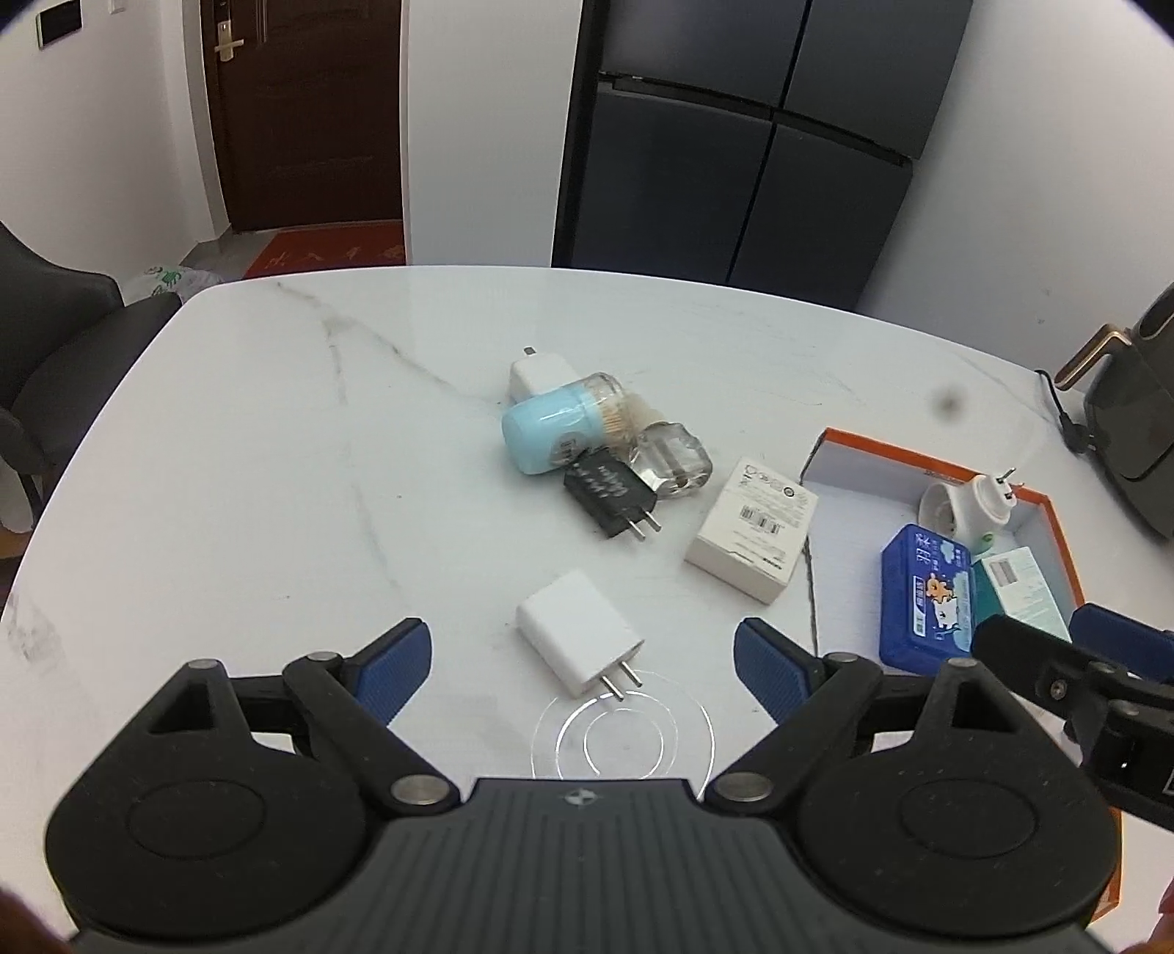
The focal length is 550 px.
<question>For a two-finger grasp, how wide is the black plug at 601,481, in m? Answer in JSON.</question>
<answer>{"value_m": 0.050}</answer>
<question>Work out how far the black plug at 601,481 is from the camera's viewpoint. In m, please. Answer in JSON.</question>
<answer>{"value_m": 0.311}</answer>
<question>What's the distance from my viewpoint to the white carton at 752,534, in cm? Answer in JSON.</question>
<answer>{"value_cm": 29.7}</answer>
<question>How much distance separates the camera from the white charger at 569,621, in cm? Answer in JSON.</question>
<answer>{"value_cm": 25.3}</answer>
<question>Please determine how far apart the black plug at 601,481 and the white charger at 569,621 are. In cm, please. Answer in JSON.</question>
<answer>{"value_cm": 9.0}</answer>
